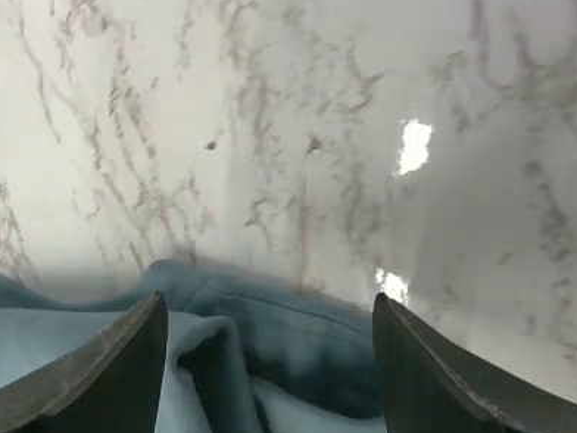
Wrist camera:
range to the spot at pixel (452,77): 14 centimetres
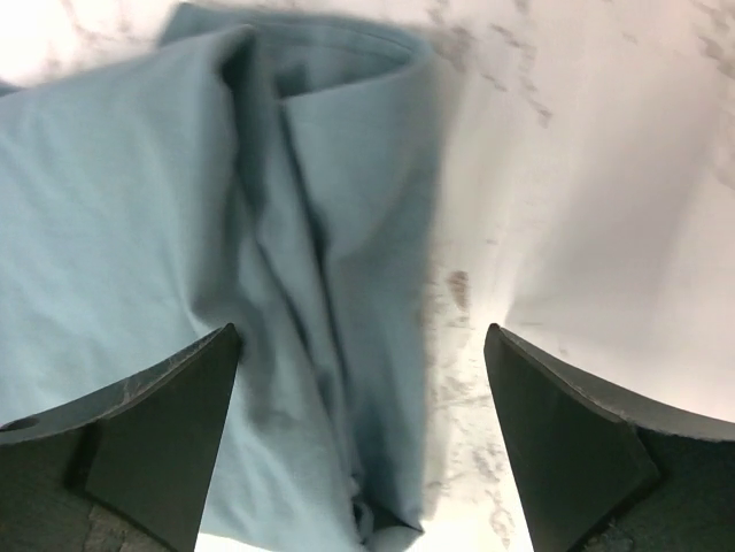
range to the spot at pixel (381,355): 17 centimetres
